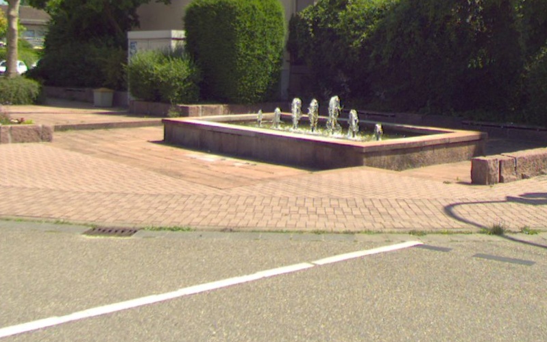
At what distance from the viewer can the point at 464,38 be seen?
1640 cm

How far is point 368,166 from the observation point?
10.4m

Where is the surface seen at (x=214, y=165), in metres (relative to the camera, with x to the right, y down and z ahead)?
(-0.98, -0.11, 11.58)

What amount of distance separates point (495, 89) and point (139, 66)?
10239 millimetres

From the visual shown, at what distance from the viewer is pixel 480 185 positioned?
354 inches

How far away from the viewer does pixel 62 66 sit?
28.7 m

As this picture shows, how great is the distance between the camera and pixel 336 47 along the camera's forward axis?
766 inches

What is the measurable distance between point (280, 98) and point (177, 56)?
3426 millimetres

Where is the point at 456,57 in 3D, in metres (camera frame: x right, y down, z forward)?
(4.46, -2.64, 16.24)

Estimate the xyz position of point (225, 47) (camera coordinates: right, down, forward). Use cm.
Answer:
(-136, -341, 1942)

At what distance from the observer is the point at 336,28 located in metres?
19.4

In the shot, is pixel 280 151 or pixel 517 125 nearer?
pixel 280 151

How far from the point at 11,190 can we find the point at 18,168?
5.05 ft

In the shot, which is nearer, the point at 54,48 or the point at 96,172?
the point at 96,172

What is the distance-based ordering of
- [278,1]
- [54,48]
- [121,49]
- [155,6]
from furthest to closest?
[54,48]
[155,6]
[121,49]
[278,1]

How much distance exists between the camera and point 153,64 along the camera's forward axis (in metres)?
20.0

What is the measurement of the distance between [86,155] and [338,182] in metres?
4.53

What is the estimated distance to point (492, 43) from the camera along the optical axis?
55.4 feet

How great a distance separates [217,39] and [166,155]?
7714mm

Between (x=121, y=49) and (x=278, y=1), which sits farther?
(x=121, y=49)

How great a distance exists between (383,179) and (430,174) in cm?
194

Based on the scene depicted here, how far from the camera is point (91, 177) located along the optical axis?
368 inches

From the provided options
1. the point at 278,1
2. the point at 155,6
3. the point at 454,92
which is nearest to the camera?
the point at 454,92
